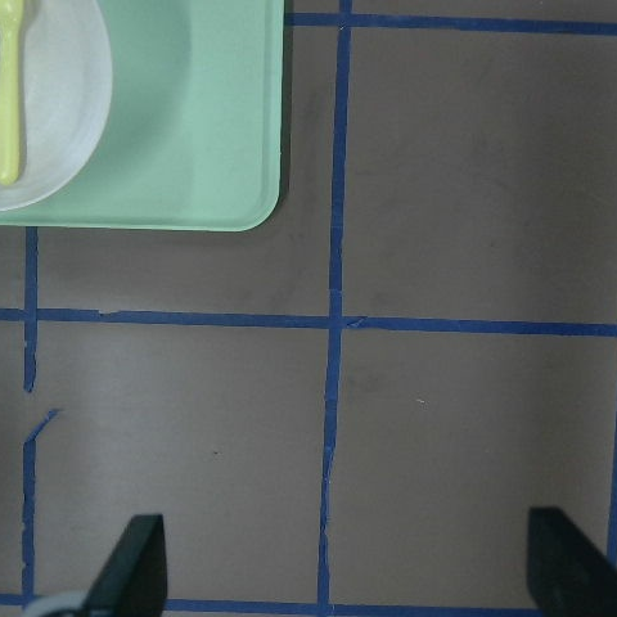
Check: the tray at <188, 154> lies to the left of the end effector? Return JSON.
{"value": true}
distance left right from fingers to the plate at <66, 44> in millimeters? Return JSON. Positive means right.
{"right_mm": -196}
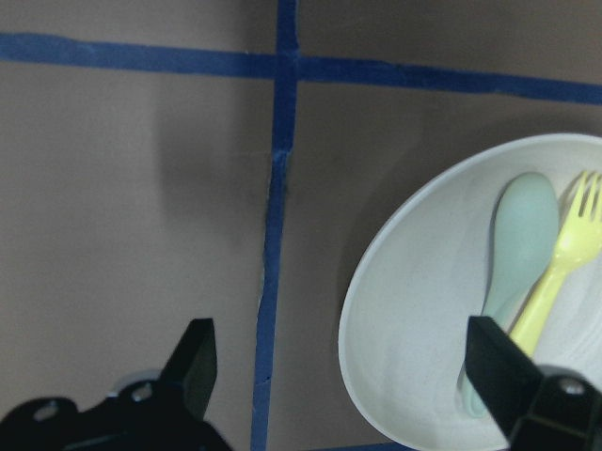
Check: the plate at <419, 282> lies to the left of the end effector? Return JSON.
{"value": false}
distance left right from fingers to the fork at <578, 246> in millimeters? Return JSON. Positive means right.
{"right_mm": 131}
